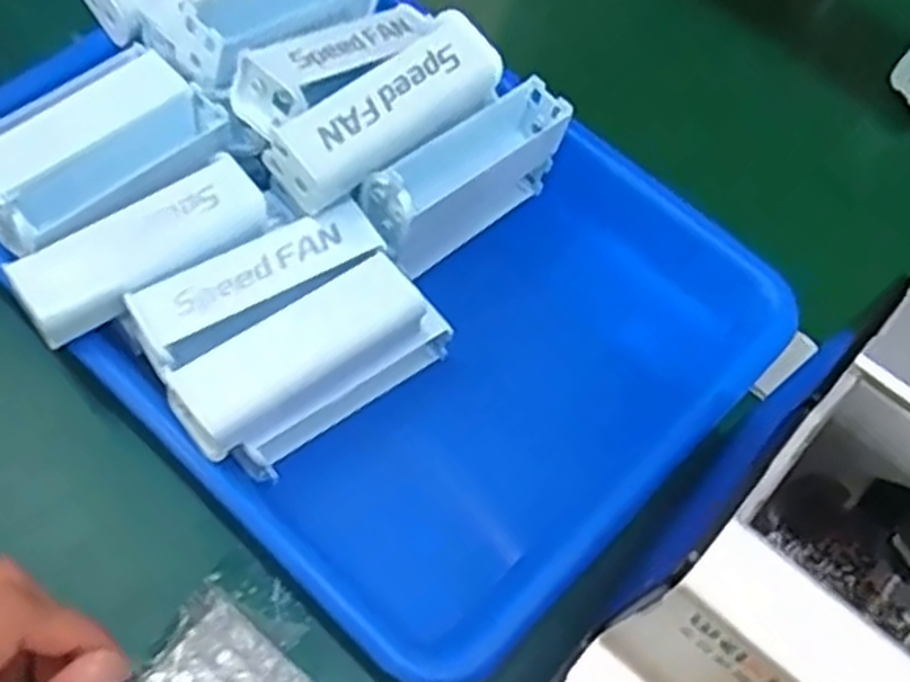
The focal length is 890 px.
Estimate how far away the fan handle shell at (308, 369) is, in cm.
36.2
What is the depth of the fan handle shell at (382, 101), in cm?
36.5
